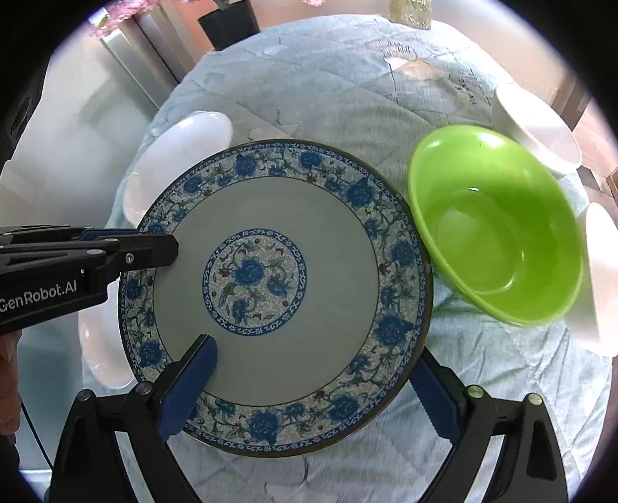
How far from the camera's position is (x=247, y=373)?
107 millimetres

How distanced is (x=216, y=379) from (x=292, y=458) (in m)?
0.082

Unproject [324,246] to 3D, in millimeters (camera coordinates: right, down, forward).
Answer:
(9, -3, 131)

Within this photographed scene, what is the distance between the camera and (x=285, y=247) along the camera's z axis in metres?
0.133

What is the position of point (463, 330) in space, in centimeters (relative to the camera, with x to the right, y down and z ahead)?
(10.1, 4.9, 12.7)

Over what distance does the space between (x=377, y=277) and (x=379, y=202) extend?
0.147 feet

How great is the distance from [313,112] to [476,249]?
0.197 meters

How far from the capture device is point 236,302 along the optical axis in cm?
12.4

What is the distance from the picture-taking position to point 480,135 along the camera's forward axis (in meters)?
0.114

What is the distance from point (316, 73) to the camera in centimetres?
25.1

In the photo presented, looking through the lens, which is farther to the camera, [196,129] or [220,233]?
[196,129]

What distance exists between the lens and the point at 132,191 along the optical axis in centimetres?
22.3

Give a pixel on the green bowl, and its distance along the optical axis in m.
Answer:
(499, 228), 0.137 m

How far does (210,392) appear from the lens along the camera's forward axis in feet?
0.332

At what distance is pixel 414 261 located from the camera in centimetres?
11.7

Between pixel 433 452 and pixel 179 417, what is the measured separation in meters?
0.153

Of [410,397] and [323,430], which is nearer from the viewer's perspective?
[323,430]

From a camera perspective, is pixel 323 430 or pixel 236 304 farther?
pixel 236 304
